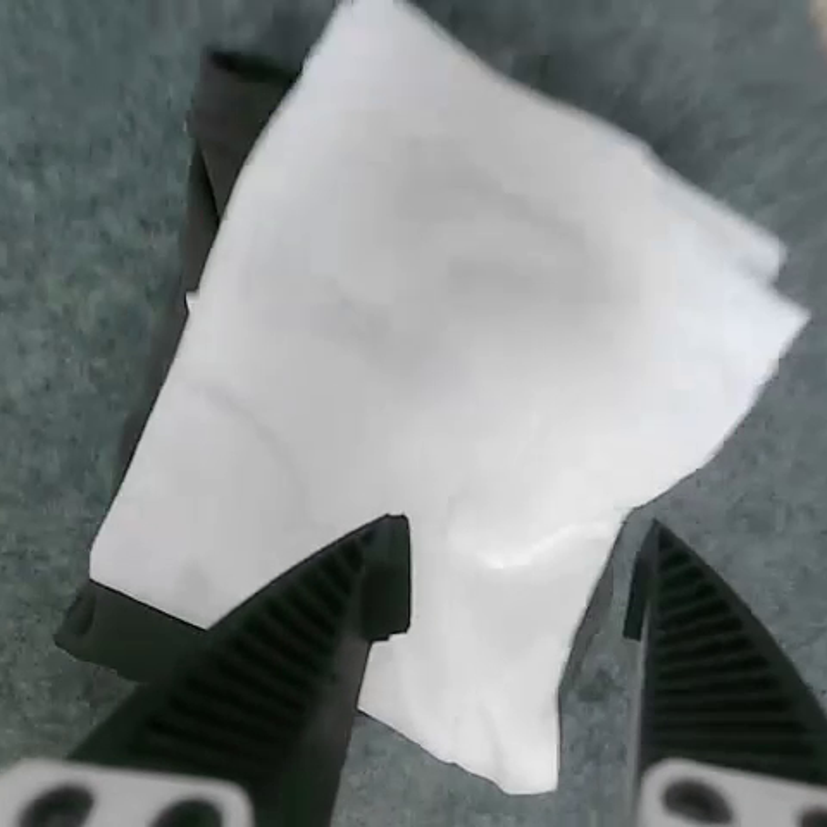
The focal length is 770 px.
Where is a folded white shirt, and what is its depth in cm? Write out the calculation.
Pixel: (450, 343)
Edges: (206, 268), (642, 503)
Span in pixels = √((642 - 206)² + (503 - 268)²) = 495 px
True span ≈ 12.9 cm
Distance = focal length · true span / span in pixels = 770 · 12.9 / 495 = 20.1 cm
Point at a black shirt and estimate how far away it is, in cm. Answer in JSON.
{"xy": [226, 119], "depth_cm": 19.9}
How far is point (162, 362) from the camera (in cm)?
23.3
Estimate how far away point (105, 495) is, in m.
0.240
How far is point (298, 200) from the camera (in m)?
0.194
